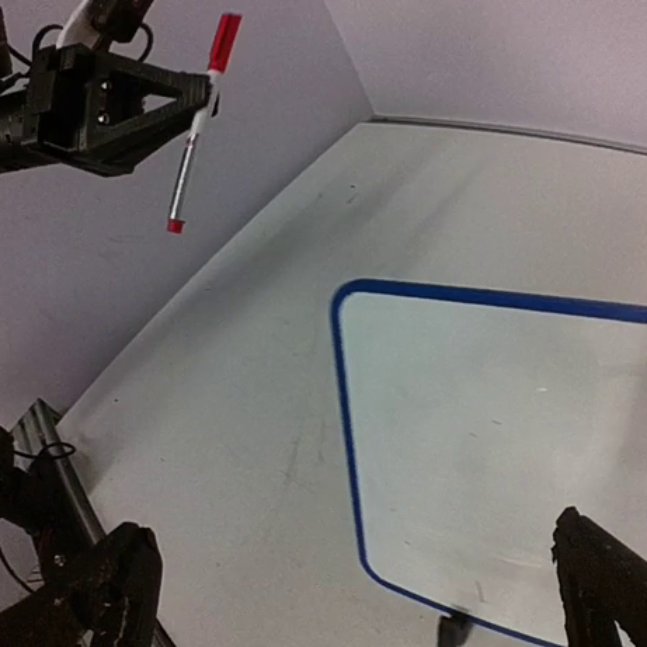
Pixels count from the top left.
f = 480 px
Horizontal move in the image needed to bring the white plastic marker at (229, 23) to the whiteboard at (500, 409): right.
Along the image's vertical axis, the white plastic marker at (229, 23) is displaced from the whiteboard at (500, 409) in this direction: up.
